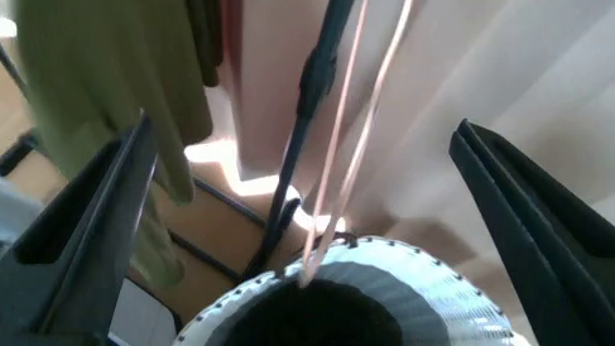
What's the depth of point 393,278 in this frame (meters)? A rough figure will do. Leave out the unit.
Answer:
0.85
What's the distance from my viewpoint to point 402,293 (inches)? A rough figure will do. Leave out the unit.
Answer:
35
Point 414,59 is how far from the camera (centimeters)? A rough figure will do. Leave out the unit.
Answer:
58
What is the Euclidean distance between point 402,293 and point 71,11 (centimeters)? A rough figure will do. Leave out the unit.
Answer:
81
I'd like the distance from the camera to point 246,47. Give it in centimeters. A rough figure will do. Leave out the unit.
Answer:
65
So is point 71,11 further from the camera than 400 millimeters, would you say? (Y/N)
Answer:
N
